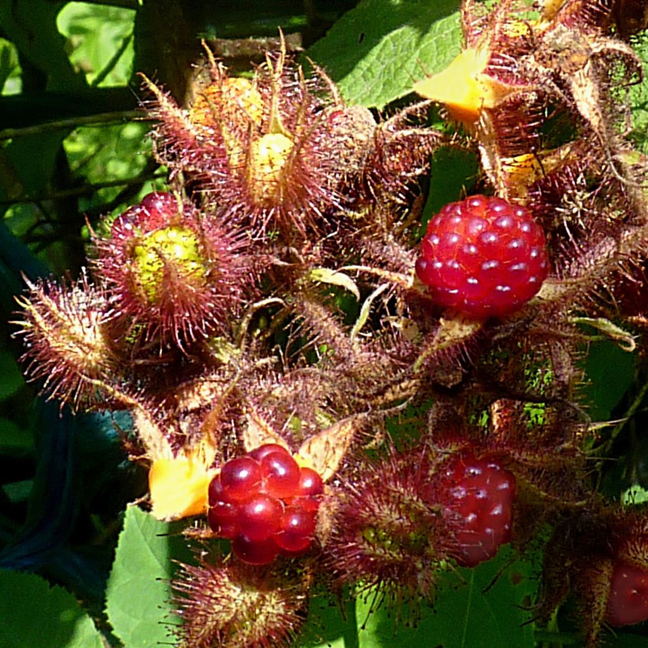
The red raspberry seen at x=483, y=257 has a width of 0.012 m.
